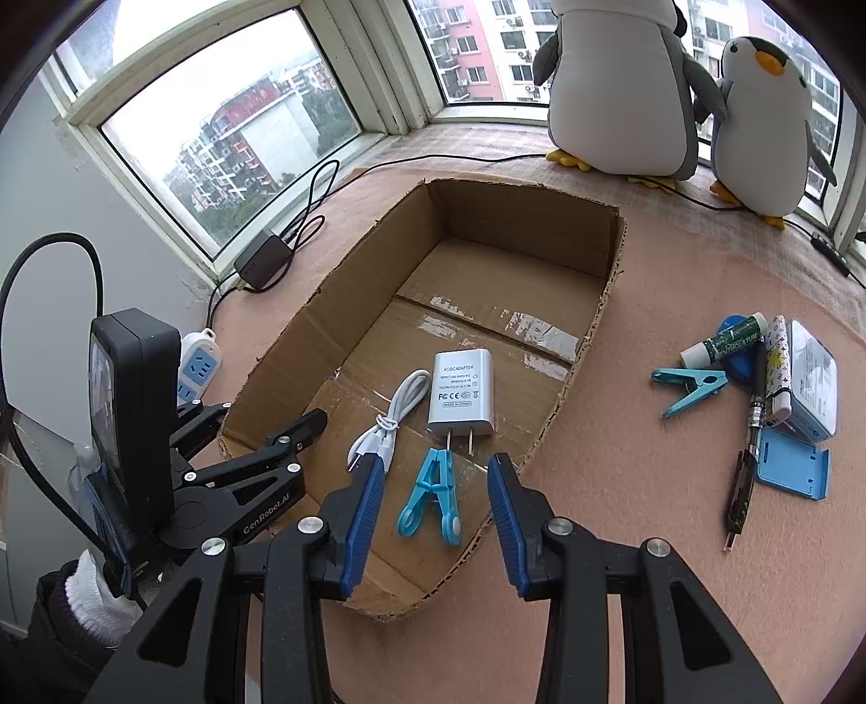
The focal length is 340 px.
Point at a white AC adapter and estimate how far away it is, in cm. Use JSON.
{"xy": [463, 396], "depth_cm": 18.7}
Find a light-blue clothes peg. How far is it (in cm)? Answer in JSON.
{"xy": [446, 495], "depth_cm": 16.4}
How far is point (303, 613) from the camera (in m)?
0.046
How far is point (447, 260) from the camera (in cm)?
27.3
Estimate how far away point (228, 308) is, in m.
0.373
